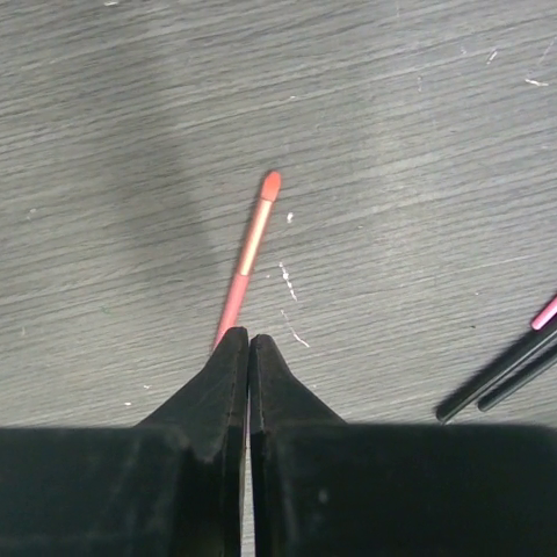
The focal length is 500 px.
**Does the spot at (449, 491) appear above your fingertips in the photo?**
No.

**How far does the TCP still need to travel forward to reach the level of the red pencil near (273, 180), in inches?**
2.4 in.

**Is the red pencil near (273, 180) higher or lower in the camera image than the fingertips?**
Higher.

